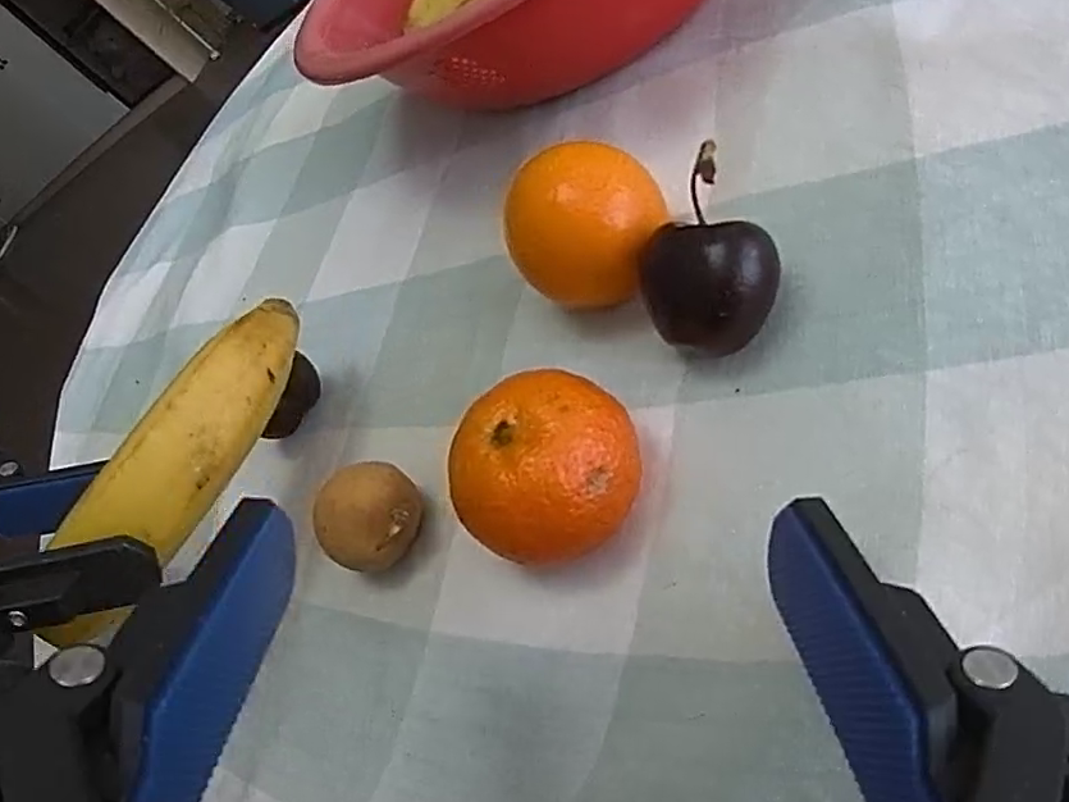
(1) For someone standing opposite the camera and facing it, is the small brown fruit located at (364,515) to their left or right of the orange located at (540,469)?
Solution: Right.
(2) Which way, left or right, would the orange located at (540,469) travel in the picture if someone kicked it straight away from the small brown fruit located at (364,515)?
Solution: Right.
